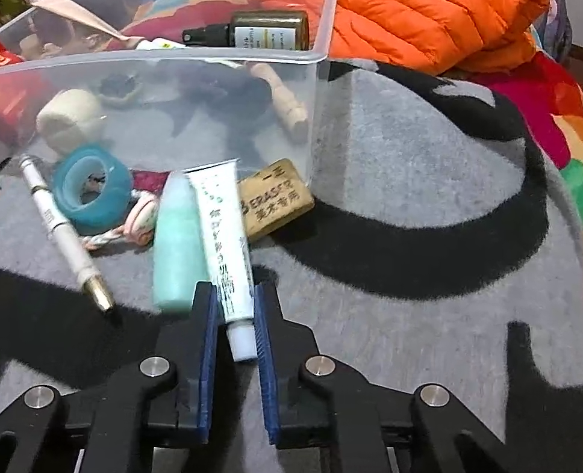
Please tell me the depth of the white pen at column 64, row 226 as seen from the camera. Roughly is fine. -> about 15 centimeters
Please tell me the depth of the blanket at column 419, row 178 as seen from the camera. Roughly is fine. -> about 18 centimeters
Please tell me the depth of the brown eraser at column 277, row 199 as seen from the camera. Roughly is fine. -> about 15 centimeters
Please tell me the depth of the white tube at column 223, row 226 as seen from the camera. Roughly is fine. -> about 14 centimeters
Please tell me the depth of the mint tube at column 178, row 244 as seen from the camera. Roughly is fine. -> about 14 centimeters
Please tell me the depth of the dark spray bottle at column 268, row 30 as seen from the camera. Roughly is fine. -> about 22 centimeters
